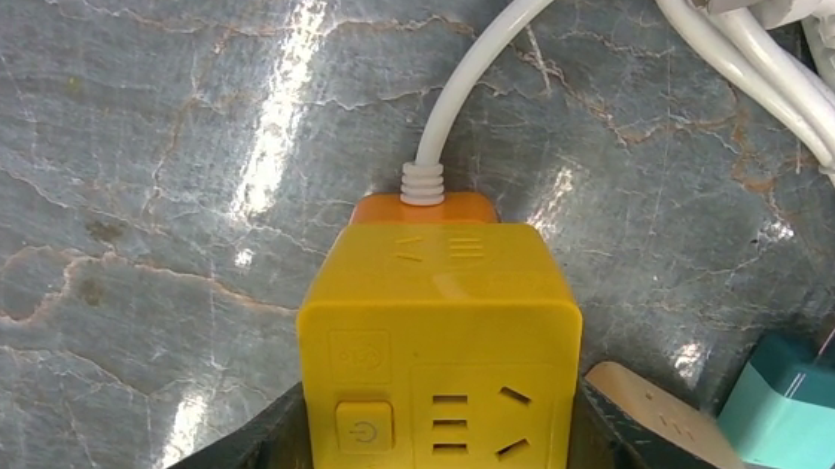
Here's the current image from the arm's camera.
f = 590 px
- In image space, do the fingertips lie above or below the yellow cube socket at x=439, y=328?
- The fingertips appear below the yellow cube socket at x=439, y=328 in the image.
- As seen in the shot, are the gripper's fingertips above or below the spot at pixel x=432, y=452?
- The gripper's fingertips appear above the spot at pixel x=432, y=452 in the shot.
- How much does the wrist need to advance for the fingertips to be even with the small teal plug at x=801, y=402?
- Still 2.7cm.
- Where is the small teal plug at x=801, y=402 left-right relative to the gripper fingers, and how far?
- I'd say 12.6cm to the right.
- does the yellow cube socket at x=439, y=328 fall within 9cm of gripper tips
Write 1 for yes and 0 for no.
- 1
